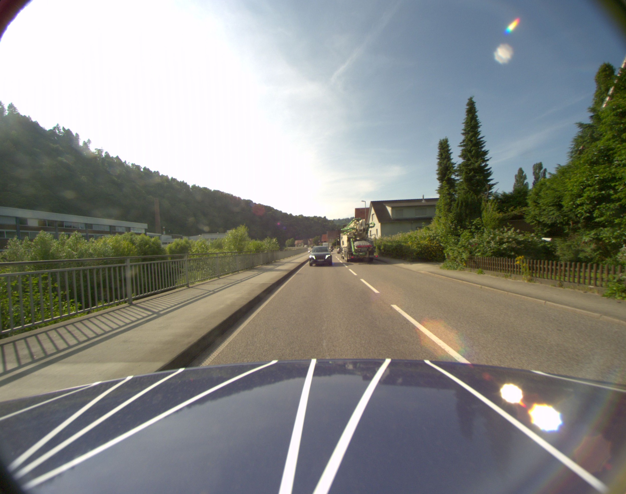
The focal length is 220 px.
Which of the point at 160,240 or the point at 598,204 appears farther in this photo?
the point at 160,240

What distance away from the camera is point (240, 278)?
36.6ft

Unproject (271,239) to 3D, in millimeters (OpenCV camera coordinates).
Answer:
(-4240, -1009, 21553)

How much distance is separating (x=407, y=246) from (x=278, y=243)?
1154 cm

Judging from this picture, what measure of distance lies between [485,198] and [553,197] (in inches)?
606

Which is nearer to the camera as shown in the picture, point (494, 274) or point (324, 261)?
point (494, 274)

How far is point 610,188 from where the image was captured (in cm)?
735

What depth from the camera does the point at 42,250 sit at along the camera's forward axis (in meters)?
25.7

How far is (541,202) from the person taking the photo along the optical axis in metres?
11.6

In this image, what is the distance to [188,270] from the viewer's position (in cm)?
805

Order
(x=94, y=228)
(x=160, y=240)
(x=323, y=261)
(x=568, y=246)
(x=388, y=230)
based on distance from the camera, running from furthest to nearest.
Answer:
(x=94, y=228) → (x=160, y=240) → (x=388, y=230) → (x=323, y=261) → (x=568, y=246)

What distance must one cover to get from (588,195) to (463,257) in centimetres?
442

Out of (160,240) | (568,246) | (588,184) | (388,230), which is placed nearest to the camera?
(588,184)

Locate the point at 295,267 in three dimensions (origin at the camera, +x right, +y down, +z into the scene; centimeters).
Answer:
(-135, 133, 1602)

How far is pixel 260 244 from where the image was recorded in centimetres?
1932

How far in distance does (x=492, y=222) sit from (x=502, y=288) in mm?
14304

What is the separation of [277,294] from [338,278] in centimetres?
439

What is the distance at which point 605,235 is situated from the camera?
331 inches

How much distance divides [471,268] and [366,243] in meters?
8.14

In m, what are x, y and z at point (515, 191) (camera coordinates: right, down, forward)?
(21.19, -6.07, 23.18)

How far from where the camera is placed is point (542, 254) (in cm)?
1024

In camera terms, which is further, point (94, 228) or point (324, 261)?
point (94, 228)

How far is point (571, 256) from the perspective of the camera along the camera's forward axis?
10741 mm
